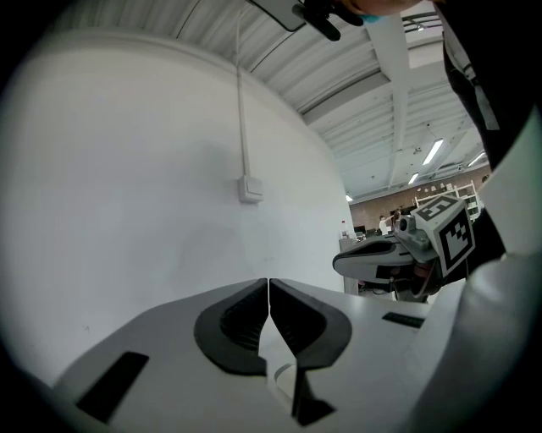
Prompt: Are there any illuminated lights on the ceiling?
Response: Yes, there are.

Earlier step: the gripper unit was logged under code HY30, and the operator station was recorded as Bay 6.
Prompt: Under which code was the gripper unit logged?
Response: The gripper unit was logged under code HY30.

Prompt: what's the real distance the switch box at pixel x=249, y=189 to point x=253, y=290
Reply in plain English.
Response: The segment joining the switch box at pixel x=249, y=189 and point x=253, y=290 has a length of 37.5 cm.

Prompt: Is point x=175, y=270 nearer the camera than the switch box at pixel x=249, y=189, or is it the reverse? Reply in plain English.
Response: Measured from the camera, the closer of point x=175, y=270 and the switch box at pixel x=249, y=189 is point x=175, y=270.

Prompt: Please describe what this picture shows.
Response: A wide-angle view from a gripper with dark fingers shows a pale surface against a plain white wall, with another device bearing black-and-white square markers on the right and a room with ceiling lights beyond.

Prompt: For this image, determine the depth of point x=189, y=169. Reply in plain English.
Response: Point x=189, y=169 lies at roughly 33.5 cm from the camera.

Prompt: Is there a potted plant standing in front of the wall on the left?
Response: No, there is not.

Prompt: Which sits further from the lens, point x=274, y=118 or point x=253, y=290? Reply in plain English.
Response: For point x=253, y=290 versus point x=274, y=118, the deeper object is point x=274, y=118.

